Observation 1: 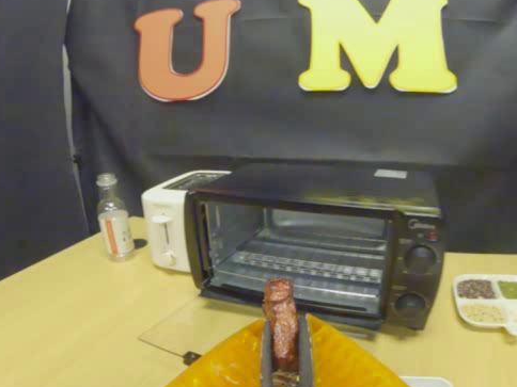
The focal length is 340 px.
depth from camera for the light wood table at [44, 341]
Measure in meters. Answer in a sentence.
The camera sees the light wood table at [44, 341] at a depth of 0.383 metres.
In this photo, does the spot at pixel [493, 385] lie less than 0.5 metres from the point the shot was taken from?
Yep.
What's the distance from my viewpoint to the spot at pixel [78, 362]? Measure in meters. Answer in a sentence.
Looking through the camera, the spot at pixel [78, 362] is about 0.356 metres away.
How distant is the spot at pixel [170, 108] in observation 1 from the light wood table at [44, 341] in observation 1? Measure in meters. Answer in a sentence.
Measured point to point, the light wood table at [44, 341] in observation 1 and the spot at pixel [170, 108] in observation 1 are 0.703 metres apart.
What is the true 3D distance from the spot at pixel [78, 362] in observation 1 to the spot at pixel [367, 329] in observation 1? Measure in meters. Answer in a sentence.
The spot at pixel [78, 362] in observation 1 and the spot at pixel [367, 329] in observation 1 are 0.398 metres apart.
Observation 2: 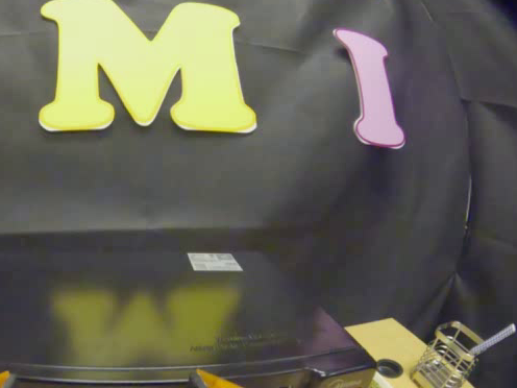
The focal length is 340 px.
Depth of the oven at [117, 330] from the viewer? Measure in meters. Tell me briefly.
The depth of the oven at [117, 330] is 0.174 metres.
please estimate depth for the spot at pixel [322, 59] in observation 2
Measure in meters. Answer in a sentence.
The z-distance from the camera to the spot at pixel [322, 59] in observation 2 is 0.635 metres.
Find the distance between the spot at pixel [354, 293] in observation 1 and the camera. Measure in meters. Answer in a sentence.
In camera coordinates, the spot at pixel [354, 293] in observation 1 has a depth of 0.437 metres.
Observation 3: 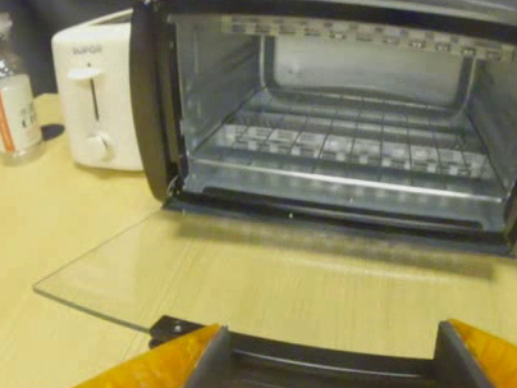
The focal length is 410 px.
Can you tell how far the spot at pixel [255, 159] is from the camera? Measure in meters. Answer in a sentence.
The distance from the camera to the spot at pixel [255, 159] is 0.340 metres.
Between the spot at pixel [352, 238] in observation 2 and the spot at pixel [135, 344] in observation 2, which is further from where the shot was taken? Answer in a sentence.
Checking the spot at pixel [135, 344] in observation 2 against the spot at pixel [352, 238] in observation 2, the farther from the camera turns out to be the spot at pixel [352, 238] in observation 2.
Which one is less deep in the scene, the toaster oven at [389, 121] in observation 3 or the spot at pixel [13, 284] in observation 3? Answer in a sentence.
Measured from the camera, the closer of the toaster oven at [389, 121] in observation 3 and the spot at pixel [13, 284] in observation 3 is the spot at pixel [13, 284] in observation 3.
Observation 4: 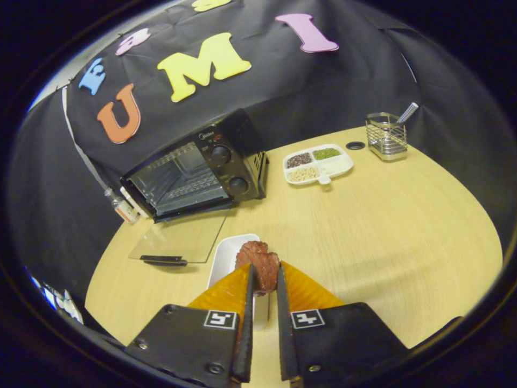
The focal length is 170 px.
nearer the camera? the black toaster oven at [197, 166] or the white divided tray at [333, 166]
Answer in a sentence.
Checking the black toaster oven at [197, 166] against the white divided tray at [333, 166], the one with less depth is the white divided tray.
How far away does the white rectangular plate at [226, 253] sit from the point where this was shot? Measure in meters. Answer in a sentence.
In camera coordinates, the white rectangular plate at [226, 253] has a depth of 0.244 metres.
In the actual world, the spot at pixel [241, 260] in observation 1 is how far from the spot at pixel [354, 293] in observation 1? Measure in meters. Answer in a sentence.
The 3D distance between the spot at pixel [241, 260] in observation 1 and the spot at pixel [354, 293] in observation 1 comes to 0.194 metres.
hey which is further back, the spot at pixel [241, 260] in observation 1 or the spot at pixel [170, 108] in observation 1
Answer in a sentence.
Ranking the spot at pixel [241, 260] in observation 1 and the spot at pixel [170, 108] in observation 1 by depth, the farther comes out as the spot at pixel [170, 108] in observation 1.
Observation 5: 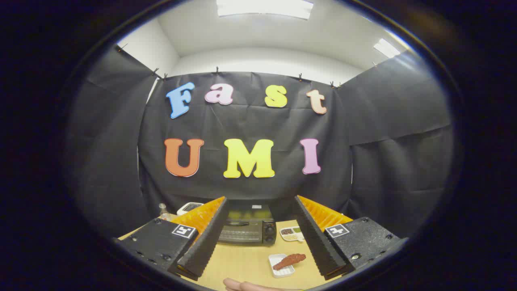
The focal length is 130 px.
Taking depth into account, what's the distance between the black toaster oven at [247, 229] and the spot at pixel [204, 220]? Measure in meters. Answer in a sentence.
As the crow flies, the black toaster oven at [247, 229] to the spot at pixel [204, 220] is 0.489 metres.
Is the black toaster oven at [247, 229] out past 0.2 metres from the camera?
Yep.
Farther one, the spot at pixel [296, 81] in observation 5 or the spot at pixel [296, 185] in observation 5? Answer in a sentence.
From the camera's viewpoint, the farther of the spot at pixel [296, 81] in observation 5 and the spot at pixel [296, 185] in observation 5 is the spot at pixel [296, 81] in observation 5.
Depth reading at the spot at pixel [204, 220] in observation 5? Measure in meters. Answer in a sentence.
The camera is separated from the spot at pixel [204, 220] in observation 5 by 0.086 metres.
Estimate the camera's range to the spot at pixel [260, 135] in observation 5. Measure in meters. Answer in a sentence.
Seen from the camera, the spot at pixel [260, 135] in observation 5 lies at a depth of 0.939 metres.
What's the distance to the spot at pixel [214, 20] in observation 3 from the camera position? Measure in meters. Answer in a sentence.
In camera coordinates, the spot at pixel [214, 20] in observation 3 has a depth of 0.245 metres.
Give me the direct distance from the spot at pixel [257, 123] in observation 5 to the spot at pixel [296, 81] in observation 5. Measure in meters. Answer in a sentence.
The vector from the spot at pixel [257, 123] in observation 5 to the spot at pixel [296, 81] in observation 5 has a length of 0.678 metres.
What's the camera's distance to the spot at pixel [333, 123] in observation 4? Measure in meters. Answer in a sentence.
The spot at pixel [333, 123] in observation 4 lies at roughly 0.591 metres from the camera.
